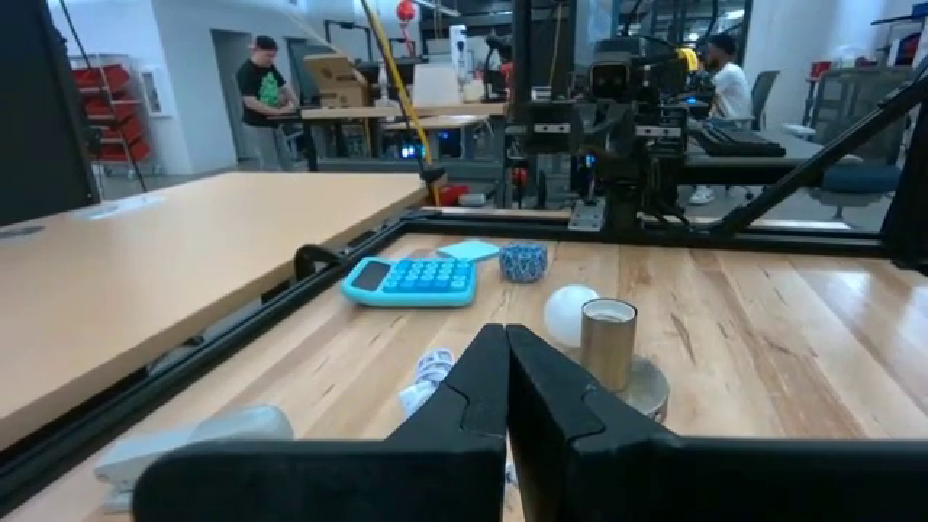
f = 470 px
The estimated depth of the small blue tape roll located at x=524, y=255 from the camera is 57.7 centimetres.
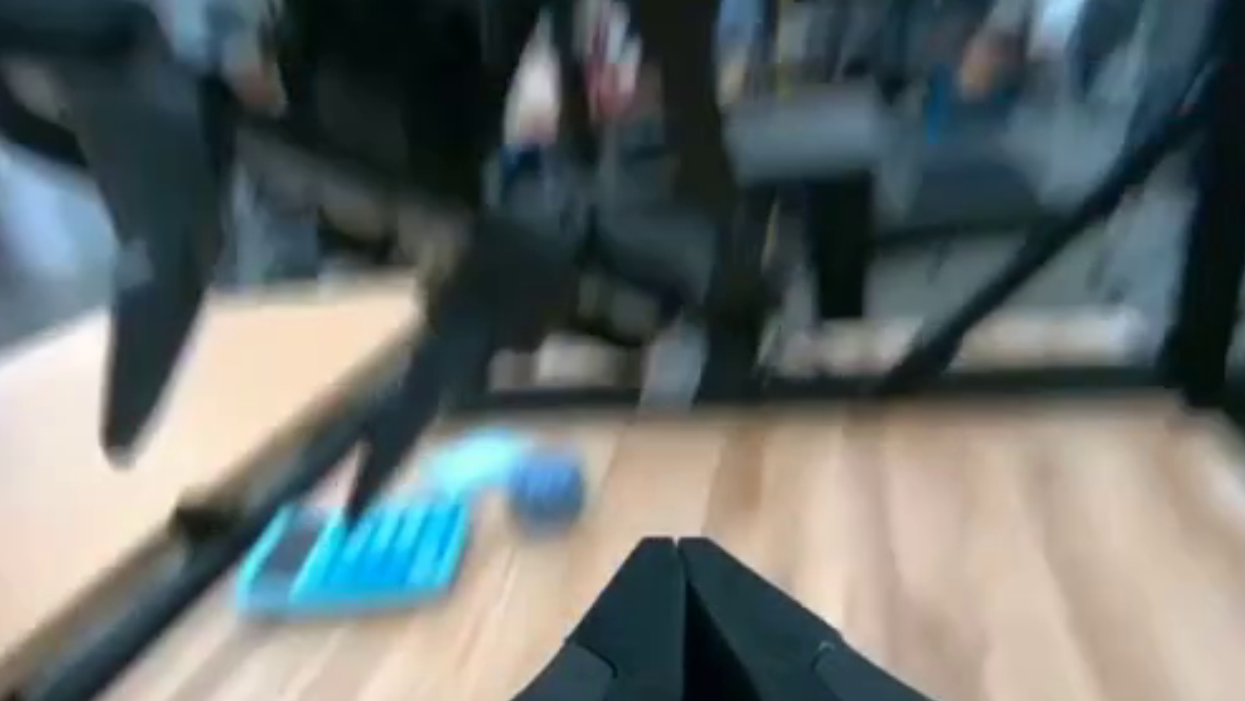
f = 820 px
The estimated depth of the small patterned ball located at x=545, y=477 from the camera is 60.2 centimetres.
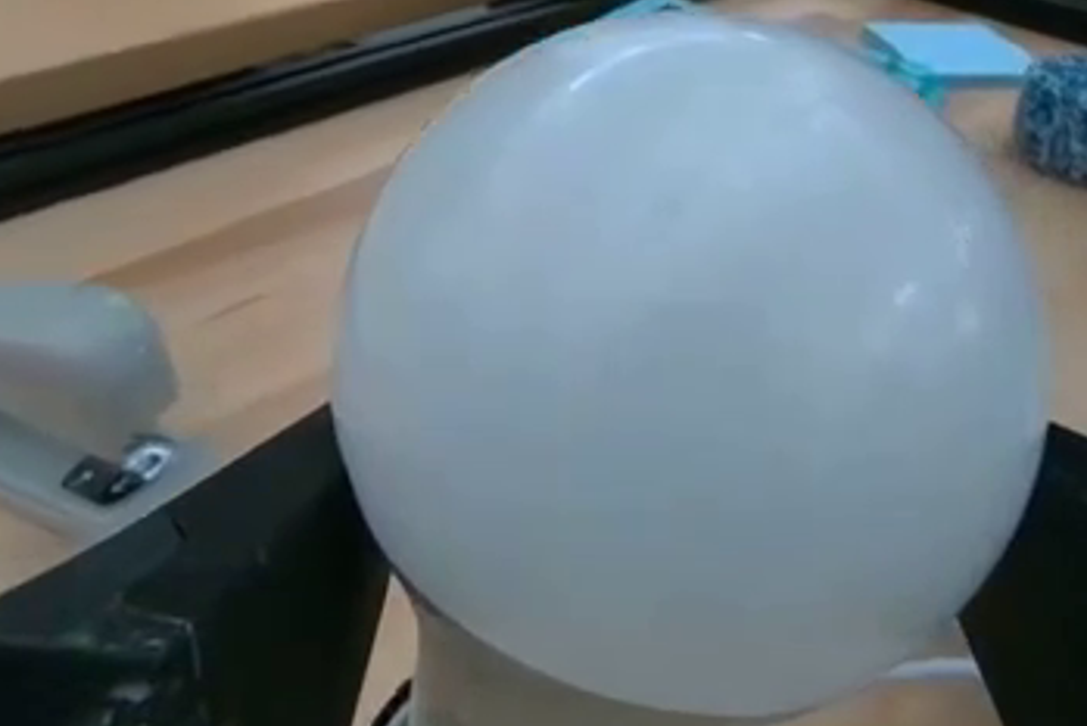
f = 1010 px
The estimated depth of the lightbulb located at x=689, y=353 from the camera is 6.7 centimetres.
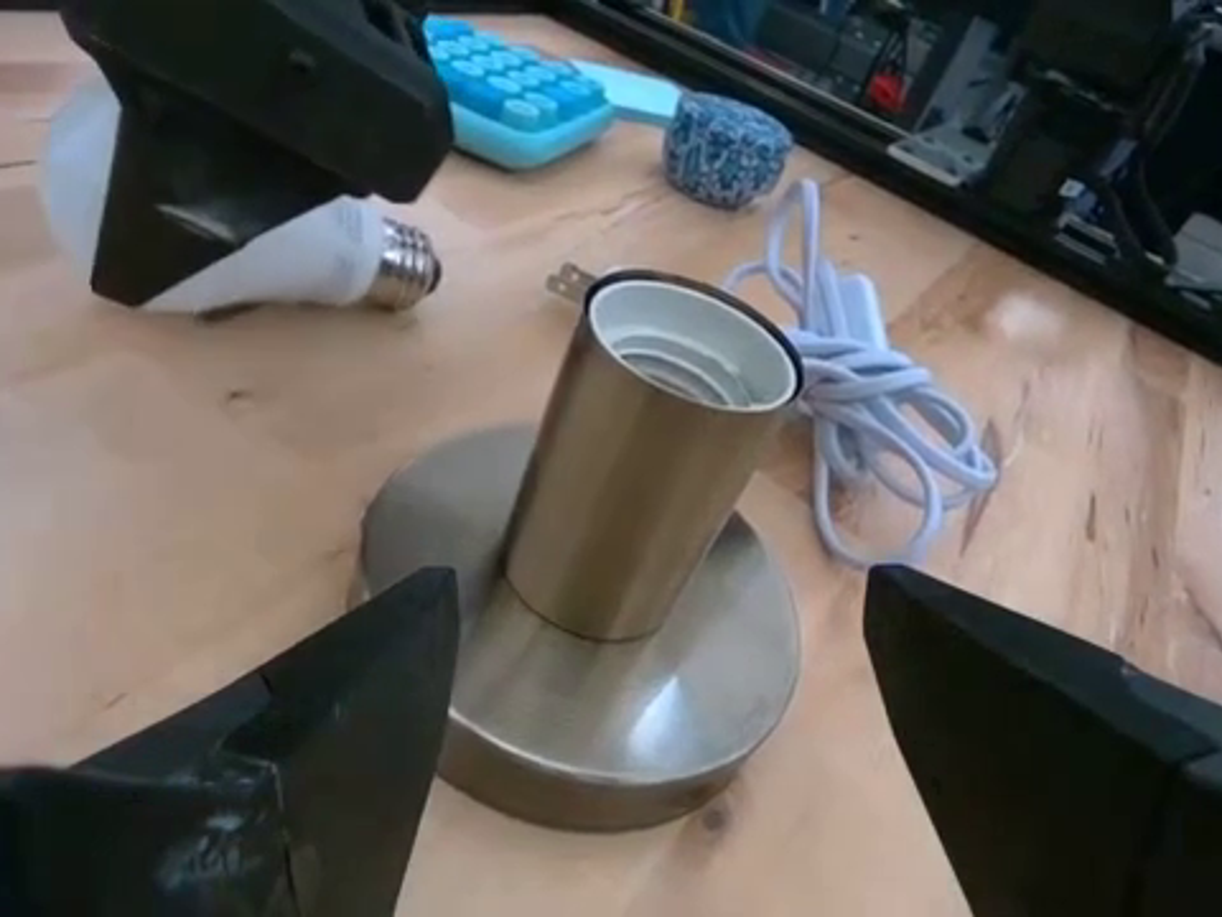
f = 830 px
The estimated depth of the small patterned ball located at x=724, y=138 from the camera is 38.9 centimetres.
